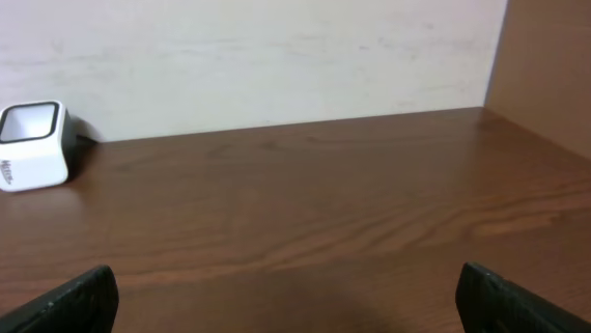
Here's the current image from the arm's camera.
The distance between the lens and the pale wall @ (264, 50) is 54.7 centimetres.
In camera coordinates, the point at (59, 297) has a depth of 7.0 centimetres.
Between the point at (545, 317) and the point at (291, 28), the greater distance from the camera belongs to the point at (291, 28).
The point at (67, 197) sits 42.2 centimetres from the camera.
The point at (393, 114) and the point at (163, 121) differ in depth, and the closer of them is the point at (163, 121).
The depth of the point at (226, 109) is 57.8 centimetres.
